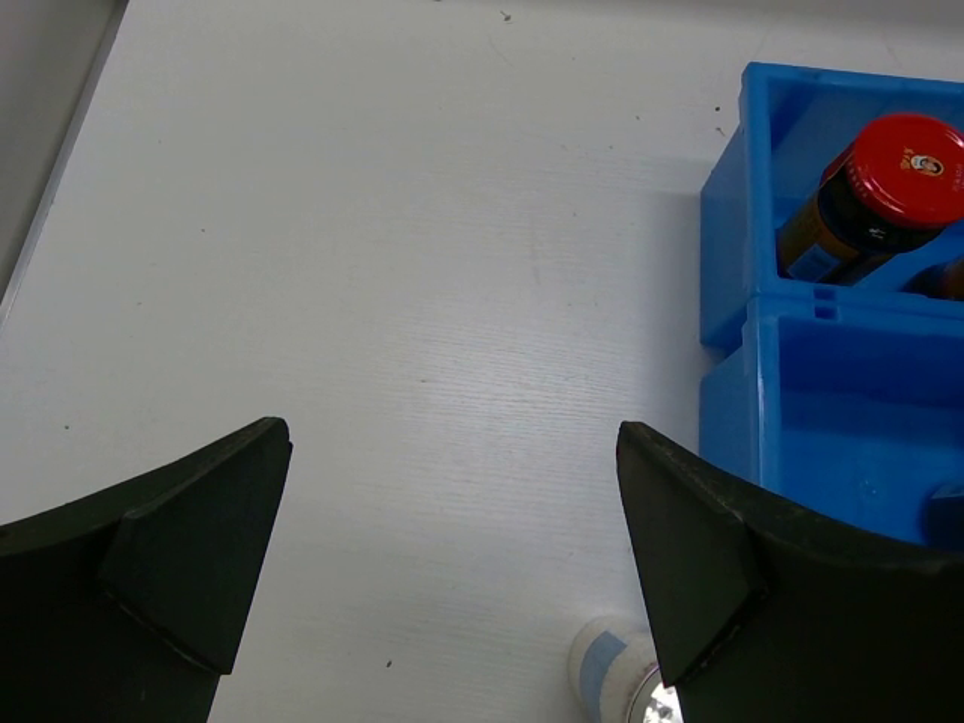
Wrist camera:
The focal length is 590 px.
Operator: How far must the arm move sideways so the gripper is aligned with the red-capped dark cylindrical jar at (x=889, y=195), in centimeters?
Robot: 21.3 centimeters to the right
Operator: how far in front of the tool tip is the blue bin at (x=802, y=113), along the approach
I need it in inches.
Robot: about 10.8 inches
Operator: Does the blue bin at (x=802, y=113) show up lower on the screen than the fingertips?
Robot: no
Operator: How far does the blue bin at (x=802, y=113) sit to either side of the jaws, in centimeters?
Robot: 21.0 centimeters to the right
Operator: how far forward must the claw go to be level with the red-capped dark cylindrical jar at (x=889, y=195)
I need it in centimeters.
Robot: about 17.1 centimeters
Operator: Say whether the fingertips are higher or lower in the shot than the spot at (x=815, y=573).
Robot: higher
